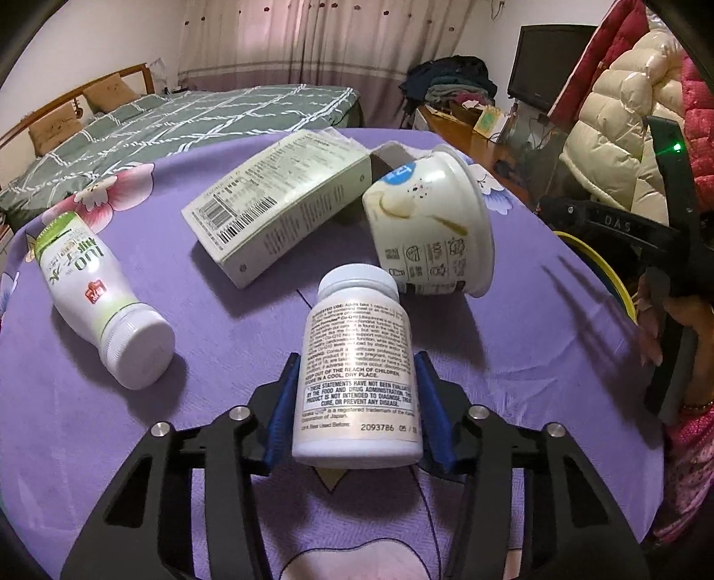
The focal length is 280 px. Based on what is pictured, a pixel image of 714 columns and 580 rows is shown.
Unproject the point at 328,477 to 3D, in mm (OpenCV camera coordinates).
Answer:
(-11, 78, 97)

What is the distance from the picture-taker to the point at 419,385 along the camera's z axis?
3.78 inches

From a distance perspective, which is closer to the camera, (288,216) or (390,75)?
(288,216)

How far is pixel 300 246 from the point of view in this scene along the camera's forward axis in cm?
18.6

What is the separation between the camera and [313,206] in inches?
6.19

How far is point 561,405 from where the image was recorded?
12.8 cm

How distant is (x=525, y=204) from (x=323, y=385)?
901mm

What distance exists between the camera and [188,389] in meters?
0.112

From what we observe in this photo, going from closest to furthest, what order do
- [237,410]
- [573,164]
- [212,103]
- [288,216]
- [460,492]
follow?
[237,410] → [460,492] → [288,216] → [573,164] → [212,103]

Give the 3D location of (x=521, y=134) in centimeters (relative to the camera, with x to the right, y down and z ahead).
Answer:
(96.5, -91.7, 116.6)

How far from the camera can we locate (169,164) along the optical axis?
8.51 inches

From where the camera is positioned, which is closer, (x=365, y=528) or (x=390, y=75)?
(x=365, y=528)

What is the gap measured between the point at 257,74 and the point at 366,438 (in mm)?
3133

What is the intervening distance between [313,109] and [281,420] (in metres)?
1.318

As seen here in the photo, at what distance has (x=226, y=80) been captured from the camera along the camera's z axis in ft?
6.521

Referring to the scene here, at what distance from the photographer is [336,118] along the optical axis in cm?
105.7

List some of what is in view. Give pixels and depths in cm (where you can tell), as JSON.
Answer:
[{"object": "white yogurt cup", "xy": [428, 222], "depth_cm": 11.6}, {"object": "white pill bottle", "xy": [357, 370], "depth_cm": 8.5}, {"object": "green-labelled drink bottle", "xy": [98, 299]}, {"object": "pale carton box", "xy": [280, 200], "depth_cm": 14.7}, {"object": "purple flowered tablecloth", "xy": [222, 338], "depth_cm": 13.3}]

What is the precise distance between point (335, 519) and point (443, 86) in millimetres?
2298
